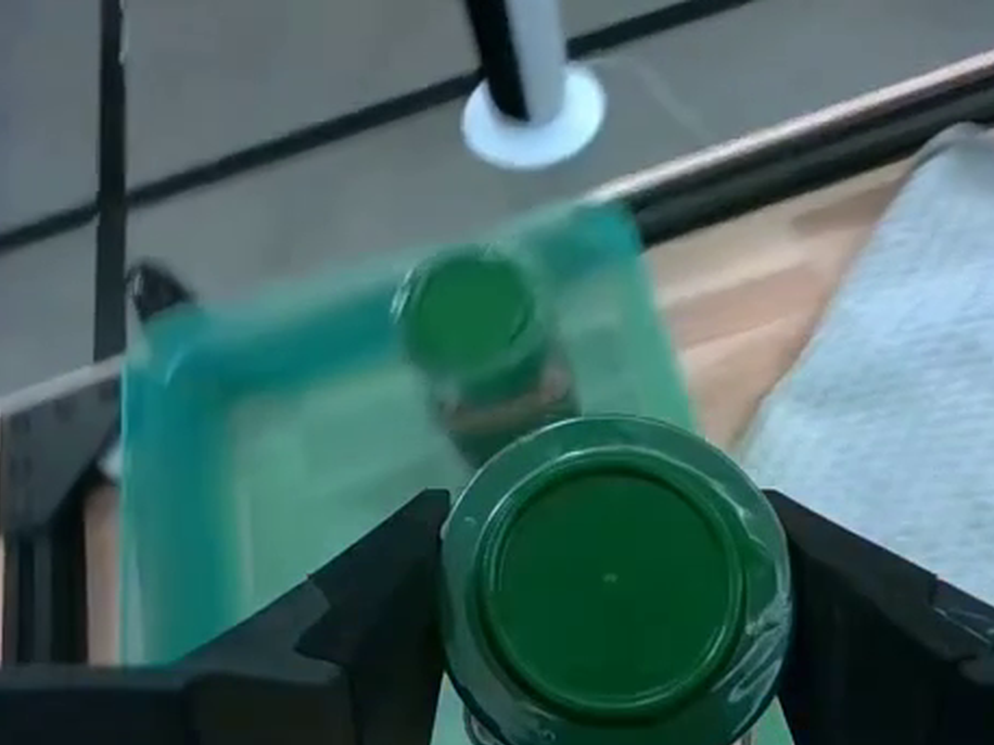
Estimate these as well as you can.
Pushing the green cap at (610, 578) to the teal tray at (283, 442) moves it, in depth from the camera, farther
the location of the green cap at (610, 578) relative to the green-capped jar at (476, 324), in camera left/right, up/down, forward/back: 2.6 cm to the right, 4.2 cm down and 10.2 cm back
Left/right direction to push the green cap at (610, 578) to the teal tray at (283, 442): left.
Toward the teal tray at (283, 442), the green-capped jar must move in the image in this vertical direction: down.
